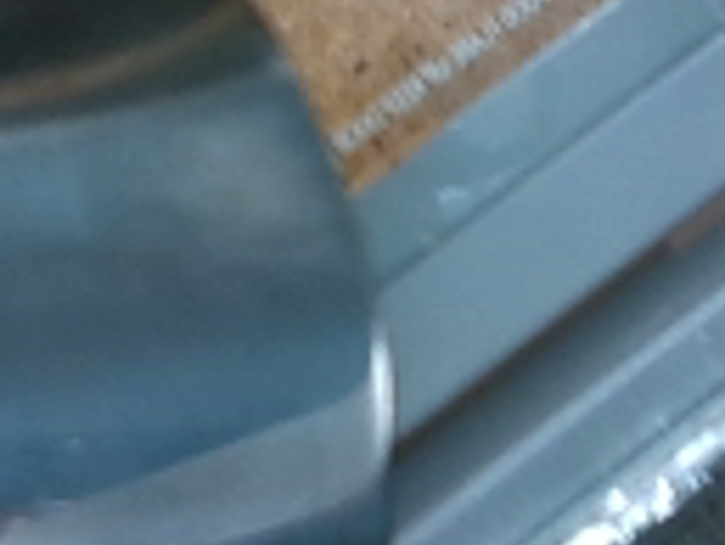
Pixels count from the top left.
[request] From this vantage point, how far off is the spot at pixel x=581, y=58? Round it. Don't use digits.
[reply] Eighteen centimetres.
[request] From this vantage point, how far off is the spot at pixel x=654, y=362? Round it. Don't use digits.
[reply] Seventeen centimetres.
[request] From this vantage point, how far off is the spot at pixel x=649, y=418? Round it. Don't use digits.
[reply] Seventeen centimetres.
[request] From this vantage point, how far off is the spot at pixel x=424, y=356? Round it. Don't use digits.
[reply] Eighteen centimetres.
[request] From this vantage point, how far off is the spot at pixel x=626, y=502? Round it. Don't use digits.
[reply] Seventeen centimetres.
